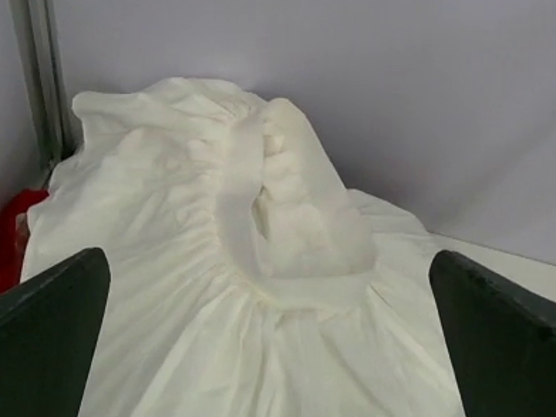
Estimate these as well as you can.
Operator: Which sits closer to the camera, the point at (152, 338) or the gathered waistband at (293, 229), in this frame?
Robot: Going with the point at (152, 338).
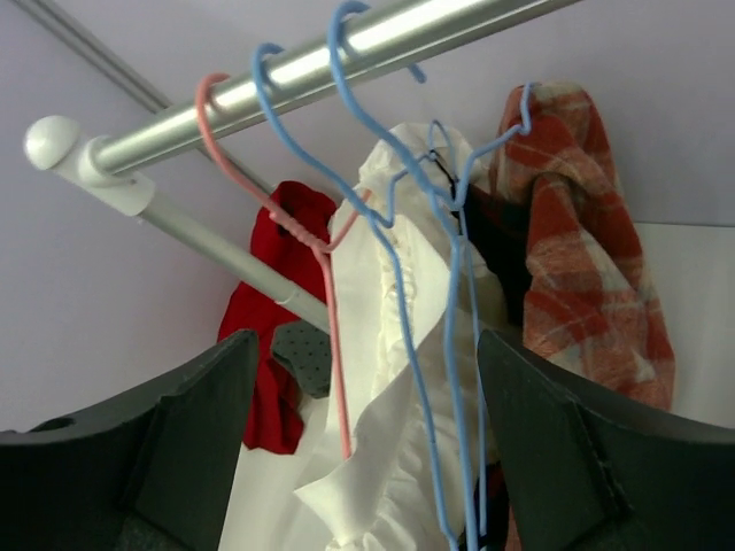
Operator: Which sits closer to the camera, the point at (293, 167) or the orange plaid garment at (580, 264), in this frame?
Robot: Going with the orange plaid garment at (580, 264).
